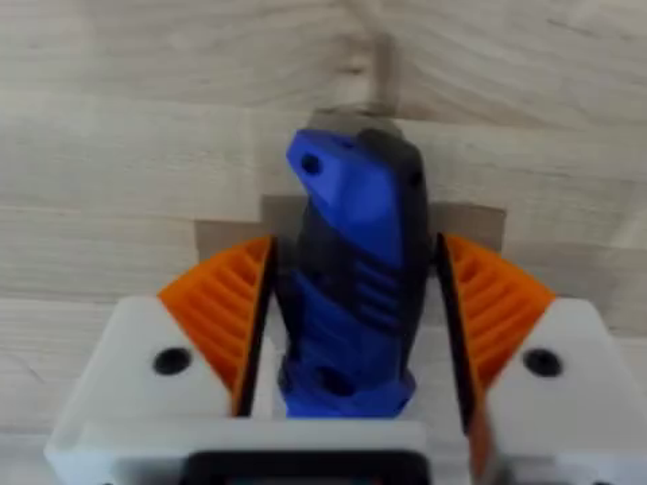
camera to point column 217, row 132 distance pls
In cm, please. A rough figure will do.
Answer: Approximately 18 centimeters
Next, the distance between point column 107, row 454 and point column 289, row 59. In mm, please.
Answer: Approximately 131 millimeters
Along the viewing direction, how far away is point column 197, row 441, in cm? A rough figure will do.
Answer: Approximately 11 centimeters
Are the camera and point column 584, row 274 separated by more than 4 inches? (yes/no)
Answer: Yes
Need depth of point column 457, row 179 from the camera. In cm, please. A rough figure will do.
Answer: Approximately 19 centimeters
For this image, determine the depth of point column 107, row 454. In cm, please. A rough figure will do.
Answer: Approximately 11 centimeters
